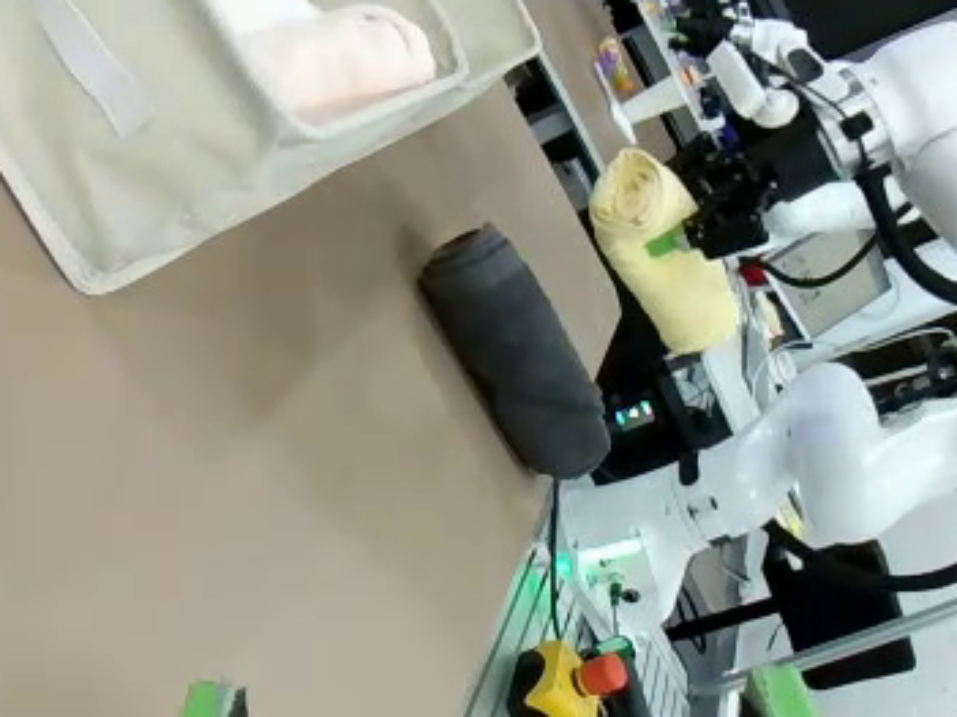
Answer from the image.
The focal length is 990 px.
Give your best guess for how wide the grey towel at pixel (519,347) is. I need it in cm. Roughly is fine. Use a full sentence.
For the grey towel at pixel (519,347), the width is 8 cm.
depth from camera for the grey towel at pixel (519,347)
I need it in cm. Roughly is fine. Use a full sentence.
The distance from the camera to the grey towel at pixel (519,347) is 73 cm.
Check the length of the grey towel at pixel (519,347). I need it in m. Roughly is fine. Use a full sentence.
In the real world, the longest dimension of the grey towel at pixel (519,347) is about 0.21 m.
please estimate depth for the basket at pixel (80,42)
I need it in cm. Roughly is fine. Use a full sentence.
Looking through the camera, the basket at pixel (80,42) is about 36 cm away.
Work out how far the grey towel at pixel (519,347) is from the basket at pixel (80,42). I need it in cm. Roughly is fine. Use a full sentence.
Taking depth into account, the grey towel at pixel (519,347) and the basket at pixel (80,42) are 42 cm apart.
